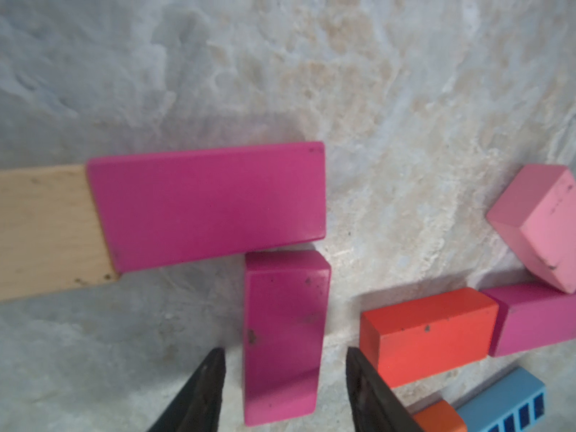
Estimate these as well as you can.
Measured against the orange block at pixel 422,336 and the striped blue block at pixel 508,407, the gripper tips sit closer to the orange block.
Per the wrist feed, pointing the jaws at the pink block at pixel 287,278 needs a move up.
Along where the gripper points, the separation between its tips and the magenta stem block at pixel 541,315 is 2.3 cm.
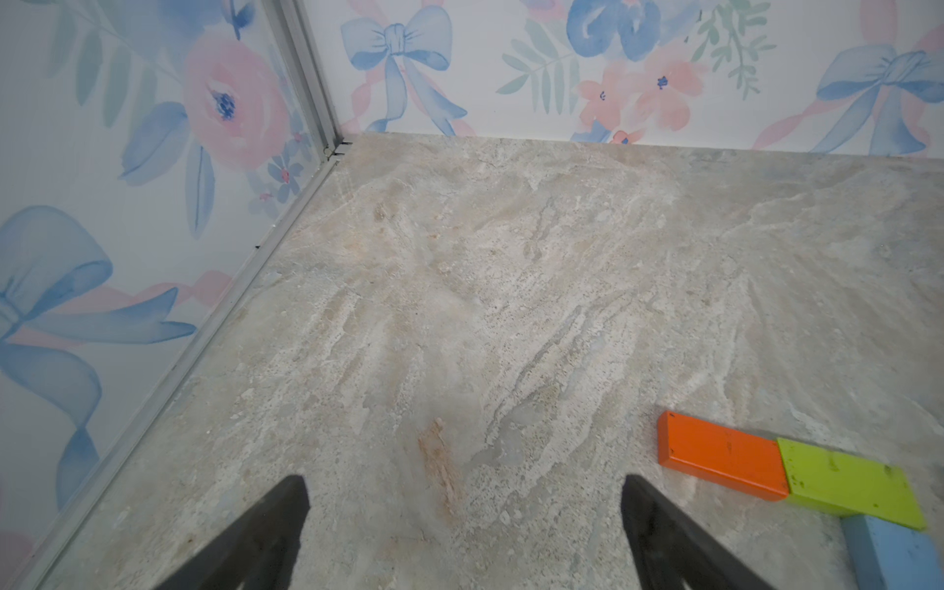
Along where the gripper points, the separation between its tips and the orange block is 7.4 cm.
